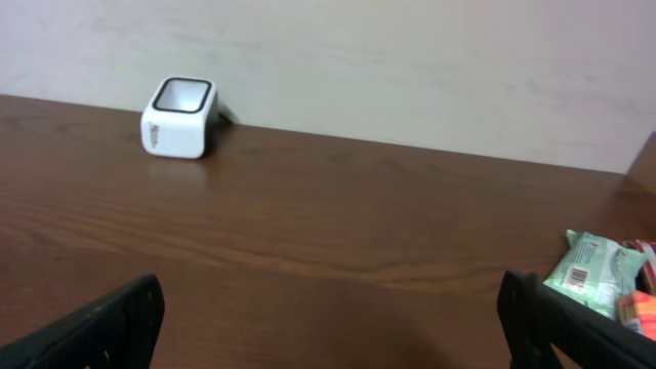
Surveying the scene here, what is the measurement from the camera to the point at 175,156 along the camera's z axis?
0.471 m

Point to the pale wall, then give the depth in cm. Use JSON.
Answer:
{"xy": [410, 62], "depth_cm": 54.9}

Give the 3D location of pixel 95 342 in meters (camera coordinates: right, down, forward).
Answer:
(-0.047, 0.032, 0.067)

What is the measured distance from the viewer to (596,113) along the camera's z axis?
0.575 m

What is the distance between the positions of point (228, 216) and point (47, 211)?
0.189 metres

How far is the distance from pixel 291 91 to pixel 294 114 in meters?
0.041

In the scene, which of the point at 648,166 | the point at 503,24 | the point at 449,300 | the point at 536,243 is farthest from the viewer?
the point at 648,166

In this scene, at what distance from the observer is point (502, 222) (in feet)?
1.436

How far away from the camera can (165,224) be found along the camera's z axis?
0.359 metres

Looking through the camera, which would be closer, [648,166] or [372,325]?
[372,325]

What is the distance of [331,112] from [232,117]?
18.3 centimetres

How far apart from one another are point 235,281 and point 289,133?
0.347 meters

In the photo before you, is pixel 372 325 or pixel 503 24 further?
pixel 503 24

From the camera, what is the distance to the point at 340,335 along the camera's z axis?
0.892 ft

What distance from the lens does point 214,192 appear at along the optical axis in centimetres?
42.2

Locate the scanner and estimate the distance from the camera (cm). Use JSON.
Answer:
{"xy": [181, 118], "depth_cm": 44.6}

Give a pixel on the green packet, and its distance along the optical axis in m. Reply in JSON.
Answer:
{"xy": [584, 269], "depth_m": 0.335}

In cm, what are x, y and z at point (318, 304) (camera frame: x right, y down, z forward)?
(-0.6, 10.8, 29.5)

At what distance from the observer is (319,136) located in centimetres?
60.4

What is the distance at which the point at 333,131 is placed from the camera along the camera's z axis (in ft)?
2.013
